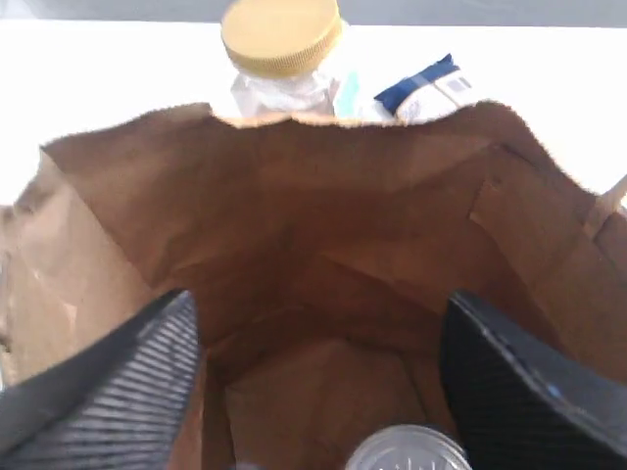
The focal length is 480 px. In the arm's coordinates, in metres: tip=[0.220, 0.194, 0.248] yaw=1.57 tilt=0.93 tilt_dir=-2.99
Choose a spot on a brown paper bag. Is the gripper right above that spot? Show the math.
Brown paper bag: at (320, 239)
Going straight down, the gripper lands at: (380, 459)
Error right in the picture ≈ -0.018 m
Error up in the picture ≈ 0.096 m
Picture right, in the arm's axes = (cos(yaw), sin(yaw)) = (cos(1.57), sin(1.57)) = (0.001, 1.000)
Picture up, in the arm's axes = (-sin(yaw), cos(yaw)) = (-1.000, 0.001)
Move = error right × picture right + error up × picture up = -0.018 × (0.001, 1.000) + 0.096 × (-1.000, 0.001) = (-0.096, -0.018) m
Goal = tip + move = (0.220, 0.194) + (-0.096, -0.018) = (0.124, 0.176) m
Distance to move = √((-0.096)² + (-0.018)²) = 0.098 m
Lined up (within 0.02 m)? 0.098 ≥ 0.02, so no
